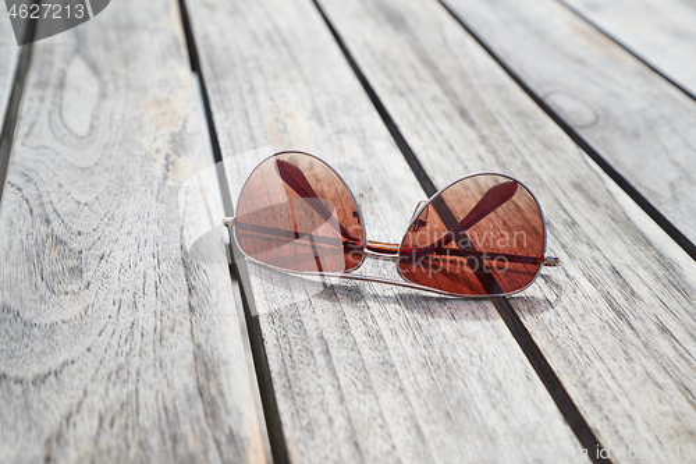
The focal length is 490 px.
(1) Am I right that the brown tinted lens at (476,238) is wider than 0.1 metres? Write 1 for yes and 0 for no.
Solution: 0
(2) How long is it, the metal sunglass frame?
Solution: 0.137 metres
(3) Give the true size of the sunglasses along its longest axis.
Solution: 0.138 metres
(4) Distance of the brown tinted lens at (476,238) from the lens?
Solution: 0.201 metres
